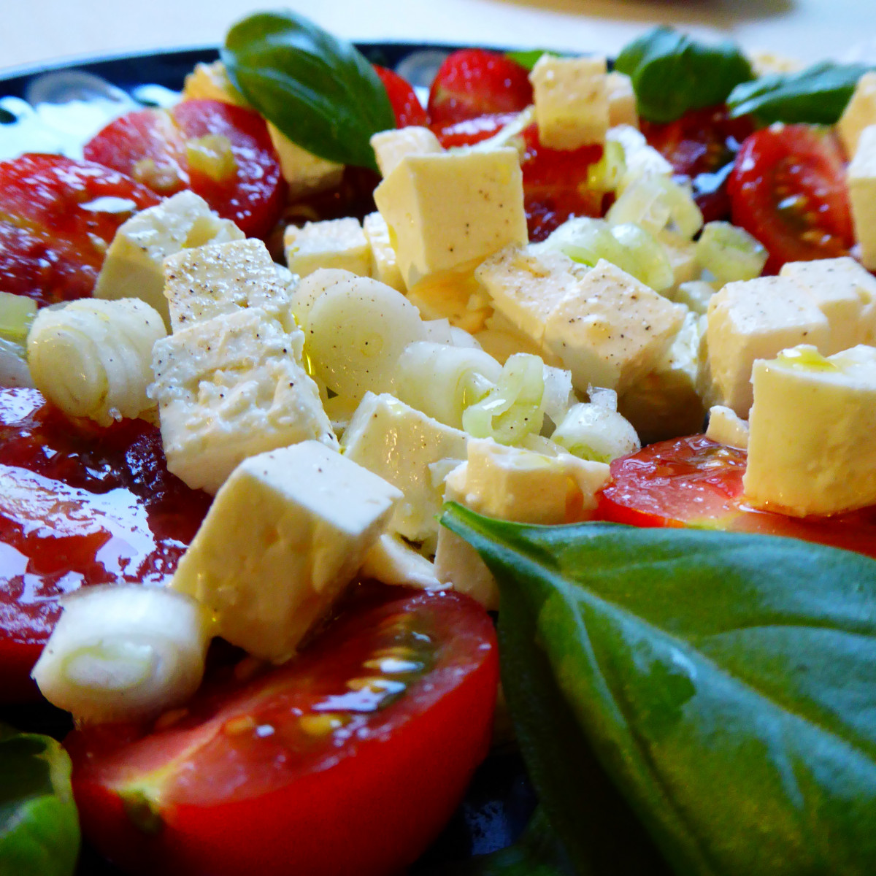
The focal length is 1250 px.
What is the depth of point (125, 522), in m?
0.15
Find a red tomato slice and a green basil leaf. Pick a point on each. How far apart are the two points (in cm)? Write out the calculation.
Red tomato slice: pixel (220, 165), depth ≈ 20.5 cm
Green basil leaf: pixel (308, 85), depth ≈ 21.4 cm
Gap across the image ≈ 2.1 cm
Depth gap = 21.4 - 20.5 = 0.9 cm
Total distance = √(gap across the image² + depth gap²) = √(2.1² + 0.9²) = 2.3 cm
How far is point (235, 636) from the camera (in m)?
0.14
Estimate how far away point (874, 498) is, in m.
0.15
